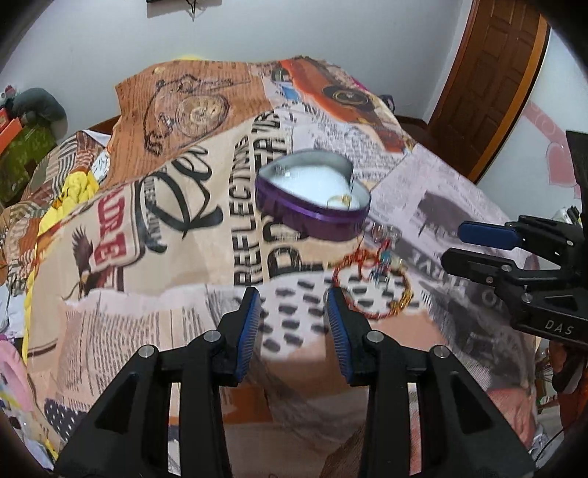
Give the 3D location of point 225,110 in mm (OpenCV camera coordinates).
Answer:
(-155, -283, 435)

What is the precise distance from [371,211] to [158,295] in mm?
212

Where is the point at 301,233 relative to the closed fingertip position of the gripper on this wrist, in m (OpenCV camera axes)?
(0.006, -0.037, 0.061)

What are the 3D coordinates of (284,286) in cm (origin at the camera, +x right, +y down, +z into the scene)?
(-0.7, 3.4, 15.4)

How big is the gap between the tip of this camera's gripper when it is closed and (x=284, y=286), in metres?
0.025

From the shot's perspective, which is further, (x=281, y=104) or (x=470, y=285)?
(x=281, y=104)

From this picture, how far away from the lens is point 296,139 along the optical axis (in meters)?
0.279

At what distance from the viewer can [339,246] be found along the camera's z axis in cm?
18.7

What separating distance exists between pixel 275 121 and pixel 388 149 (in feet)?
0.588

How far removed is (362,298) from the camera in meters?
0.152

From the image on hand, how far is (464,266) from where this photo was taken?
0.116m

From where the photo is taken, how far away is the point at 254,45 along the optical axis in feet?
3.144

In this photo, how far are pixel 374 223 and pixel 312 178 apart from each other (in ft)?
0.248

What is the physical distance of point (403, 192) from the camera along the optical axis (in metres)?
0.247

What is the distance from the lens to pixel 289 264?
6.57 inches

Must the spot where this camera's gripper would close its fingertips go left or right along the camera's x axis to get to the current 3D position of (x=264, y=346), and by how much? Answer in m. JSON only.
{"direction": "left", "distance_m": 0.018}

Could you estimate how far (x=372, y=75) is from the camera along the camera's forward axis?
4.347 ft

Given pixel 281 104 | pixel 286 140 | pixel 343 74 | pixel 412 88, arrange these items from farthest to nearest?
pixel 412 88
pixel 343 74
pixel 281 104
pixel 286 140

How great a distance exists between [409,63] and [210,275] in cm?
205.1

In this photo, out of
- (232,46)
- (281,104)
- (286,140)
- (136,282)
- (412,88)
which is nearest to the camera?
(136,282)

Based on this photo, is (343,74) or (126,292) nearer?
(126,292)

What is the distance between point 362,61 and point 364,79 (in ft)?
0.542

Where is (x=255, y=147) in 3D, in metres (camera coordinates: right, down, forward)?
(-0.046, -0.105, 0.251)

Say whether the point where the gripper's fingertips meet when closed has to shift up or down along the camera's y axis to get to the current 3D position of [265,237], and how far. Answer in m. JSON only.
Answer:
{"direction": "up", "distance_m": 0.034}

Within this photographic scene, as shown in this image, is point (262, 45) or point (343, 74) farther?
point (262, 45)

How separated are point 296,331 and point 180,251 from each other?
12.6cm

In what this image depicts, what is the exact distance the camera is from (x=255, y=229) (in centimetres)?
20.2
